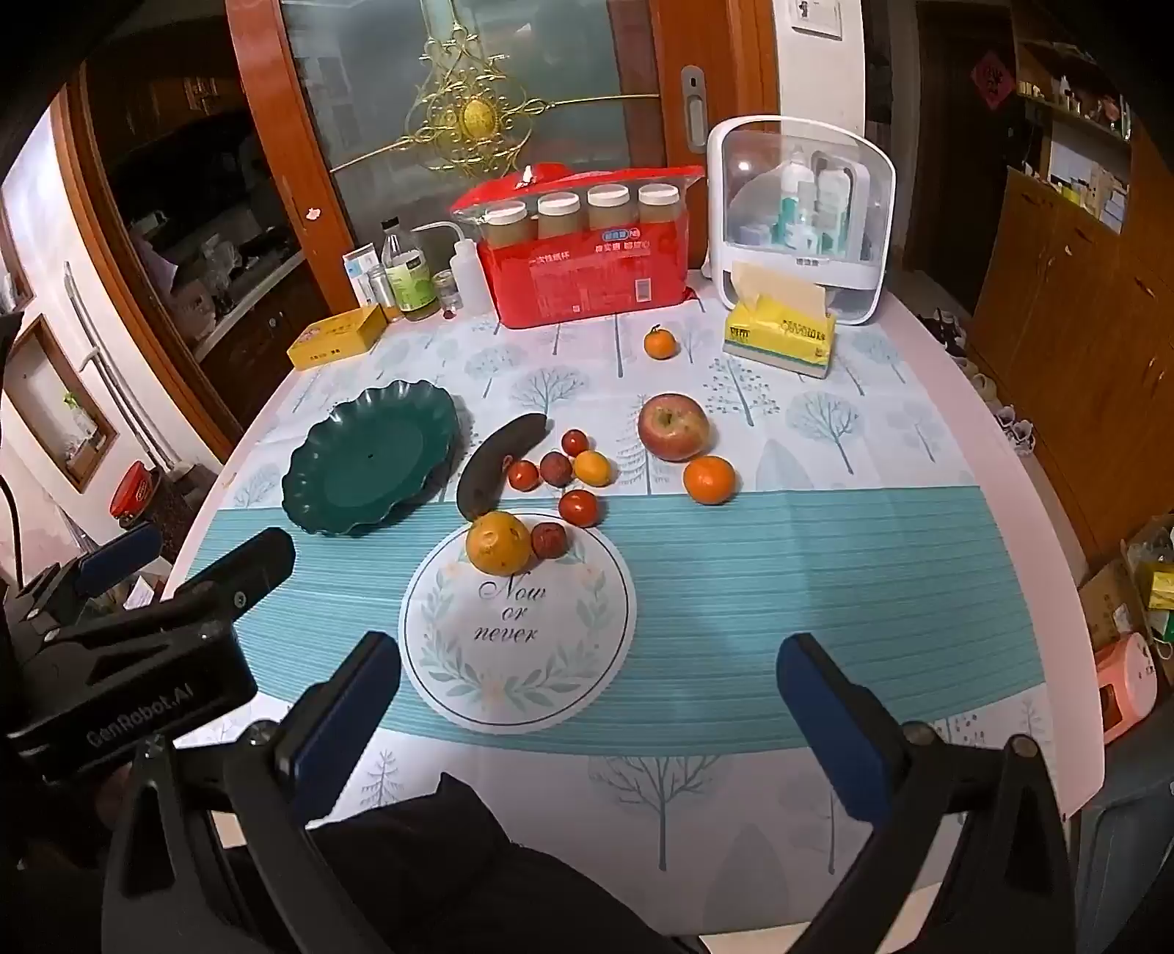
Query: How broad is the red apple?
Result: approx. 2.6 in
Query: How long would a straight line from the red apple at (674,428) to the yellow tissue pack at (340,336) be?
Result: approx. 24.2 in
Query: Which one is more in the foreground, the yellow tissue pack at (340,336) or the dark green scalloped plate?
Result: the dark green scalloped plate
